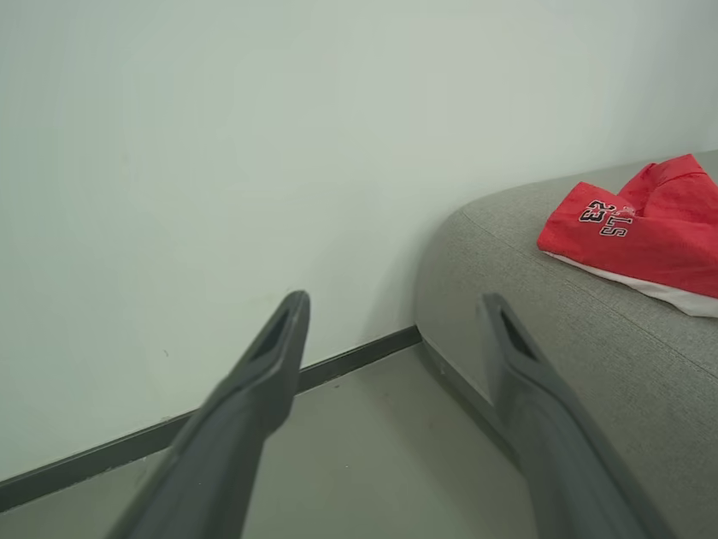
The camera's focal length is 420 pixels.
Is the surface at (635,344) set back farther from the camera than the surface at (549,211)? Yes or no?
Answer:
no
The surface at (123,454) — depth?
Answer:
58.1 cm
Need depth of the surface at (454,140) from the camera.
Answer:
60.9 cm
